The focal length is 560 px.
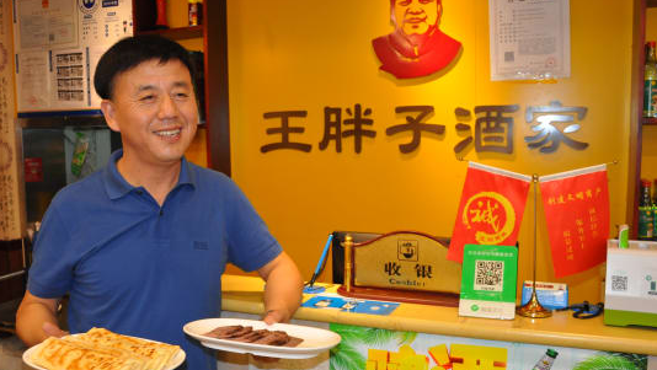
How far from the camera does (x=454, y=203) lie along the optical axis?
330 centimetres

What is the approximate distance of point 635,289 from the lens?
1.59 metres

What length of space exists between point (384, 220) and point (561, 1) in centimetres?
157

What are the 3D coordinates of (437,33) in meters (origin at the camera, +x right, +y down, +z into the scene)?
(0.63, -0.88, 3.24)

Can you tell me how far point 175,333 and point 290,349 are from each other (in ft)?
1.35

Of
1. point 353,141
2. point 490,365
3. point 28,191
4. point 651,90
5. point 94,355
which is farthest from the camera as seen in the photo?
point 28,191

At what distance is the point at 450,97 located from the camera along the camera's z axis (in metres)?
3.26

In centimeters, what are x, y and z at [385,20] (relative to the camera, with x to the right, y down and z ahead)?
(34, -99, 335)

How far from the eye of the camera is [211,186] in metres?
1.62

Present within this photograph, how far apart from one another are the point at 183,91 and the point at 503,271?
3.46ft

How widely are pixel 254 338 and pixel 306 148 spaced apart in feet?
7.66

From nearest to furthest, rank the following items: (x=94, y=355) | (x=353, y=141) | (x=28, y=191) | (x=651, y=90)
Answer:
1. (x=94, y=355)
2. (x=651, y=90)
3. (x=353, y=141)
4. (x=28, y=191)

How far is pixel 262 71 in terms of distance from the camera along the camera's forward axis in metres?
3.66

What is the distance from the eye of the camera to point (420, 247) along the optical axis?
191 cm

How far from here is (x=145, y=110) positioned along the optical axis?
1438mm

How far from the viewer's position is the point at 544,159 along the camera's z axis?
10.3ft

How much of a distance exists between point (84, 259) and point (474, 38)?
8.21 ft

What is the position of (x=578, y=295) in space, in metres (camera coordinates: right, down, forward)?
(1.39, 0.61, 3.16)

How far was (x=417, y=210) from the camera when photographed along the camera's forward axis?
3.38m

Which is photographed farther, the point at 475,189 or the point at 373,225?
the point at 373,225

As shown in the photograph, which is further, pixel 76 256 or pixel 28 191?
pixel 28 191

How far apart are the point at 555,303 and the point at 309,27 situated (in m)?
2.37

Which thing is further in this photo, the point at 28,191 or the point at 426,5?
the point at 28,191
